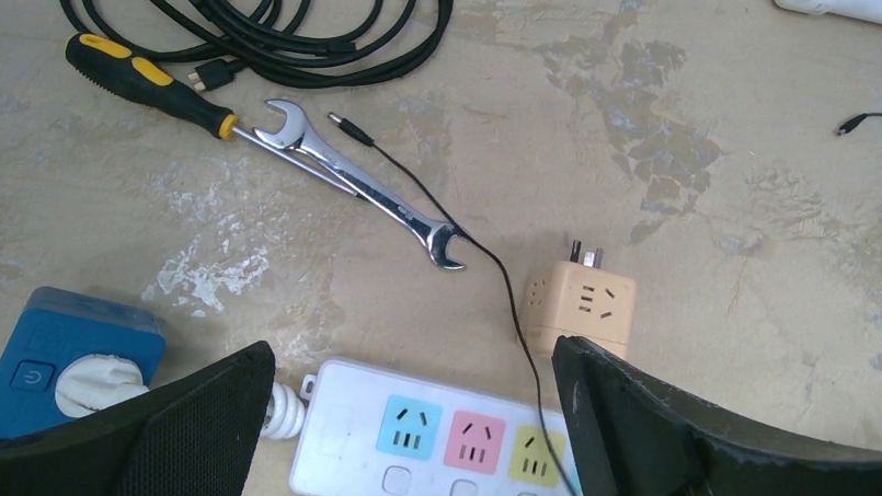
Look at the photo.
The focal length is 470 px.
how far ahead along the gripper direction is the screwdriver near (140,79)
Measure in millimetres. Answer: Around 192 millimetres to go.
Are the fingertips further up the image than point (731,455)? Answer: Yes.
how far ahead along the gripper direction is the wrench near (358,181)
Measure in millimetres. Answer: Around 176 millimetres to go.
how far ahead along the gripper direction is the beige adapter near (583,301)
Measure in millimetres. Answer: Around 93 millimetres to go.
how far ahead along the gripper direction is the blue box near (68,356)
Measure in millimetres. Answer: Around 32 millimetres to go.
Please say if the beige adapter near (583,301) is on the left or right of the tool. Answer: Right!
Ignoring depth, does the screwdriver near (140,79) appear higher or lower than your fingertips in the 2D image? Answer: In the 2D image, the screwdriver near (140,79) appears higher than the fingertips.
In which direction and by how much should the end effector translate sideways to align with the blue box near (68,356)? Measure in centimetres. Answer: About 16.6 centimetres left.
